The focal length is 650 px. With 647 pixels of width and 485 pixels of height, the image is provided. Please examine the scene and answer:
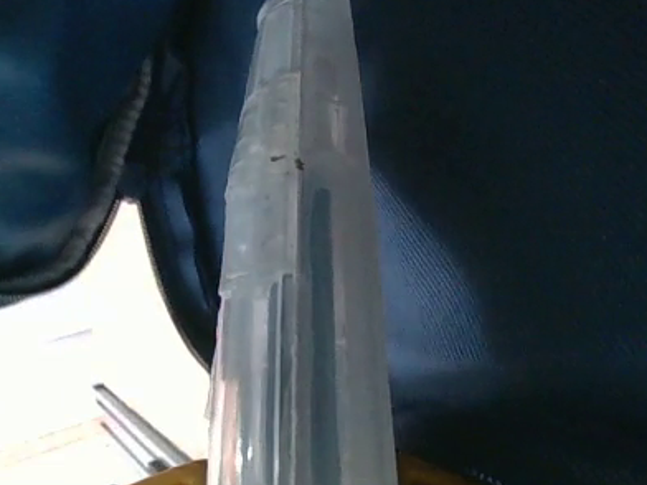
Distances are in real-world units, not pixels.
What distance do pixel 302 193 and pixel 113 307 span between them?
58.5cm

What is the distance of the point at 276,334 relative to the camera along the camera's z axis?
0.208 ft

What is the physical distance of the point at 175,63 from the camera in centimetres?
18.0

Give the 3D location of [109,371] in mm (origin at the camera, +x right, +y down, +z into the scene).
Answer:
(-234, 142, 699)

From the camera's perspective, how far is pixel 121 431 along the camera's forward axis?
0.714 metres

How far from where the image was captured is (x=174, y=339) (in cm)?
48.0

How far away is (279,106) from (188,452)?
49.0cm

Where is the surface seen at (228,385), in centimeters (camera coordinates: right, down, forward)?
(-0.9, 1.4, 6.3)

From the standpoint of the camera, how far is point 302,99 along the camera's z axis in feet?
0.264

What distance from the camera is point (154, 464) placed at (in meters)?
0.625

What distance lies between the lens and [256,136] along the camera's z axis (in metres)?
0.081

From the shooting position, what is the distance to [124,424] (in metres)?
0.690

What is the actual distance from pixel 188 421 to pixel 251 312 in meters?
0.463

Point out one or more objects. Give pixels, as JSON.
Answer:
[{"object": "clear plastic case", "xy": [294, 273]}]
